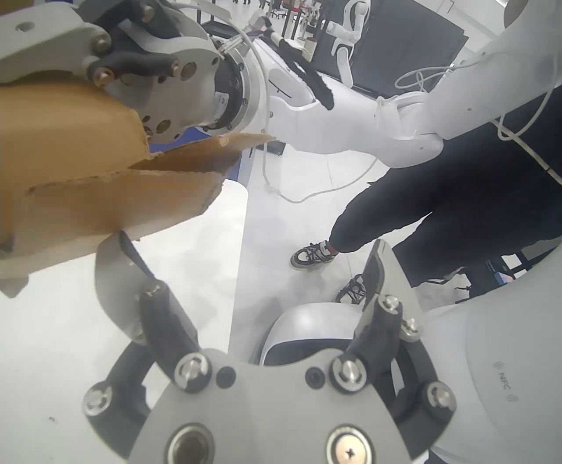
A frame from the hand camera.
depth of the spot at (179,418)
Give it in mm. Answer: 47
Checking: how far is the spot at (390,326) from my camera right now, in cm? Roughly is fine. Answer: 7
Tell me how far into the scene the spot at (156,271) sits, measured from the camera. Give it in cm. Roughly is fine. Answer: 37
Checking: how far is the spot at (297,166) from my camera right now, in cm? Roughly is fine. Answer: 195
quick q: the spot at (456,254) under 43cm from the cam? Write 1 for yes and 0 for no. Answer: 0
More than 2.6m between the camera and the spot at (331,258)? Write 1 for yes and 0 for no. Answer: 0
